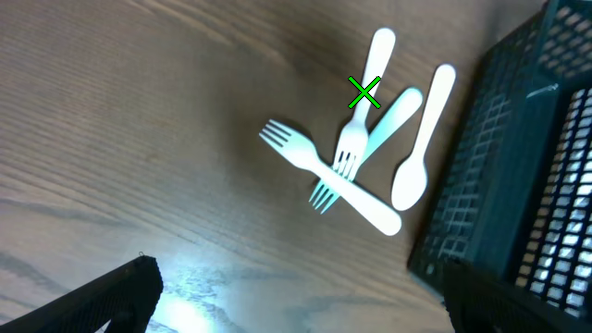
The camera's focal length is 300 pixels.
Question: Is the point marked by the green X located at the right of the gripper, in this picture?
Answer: yes

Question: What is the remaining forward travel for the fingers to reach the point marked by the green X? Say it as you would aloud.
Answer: twenty-three centimetres

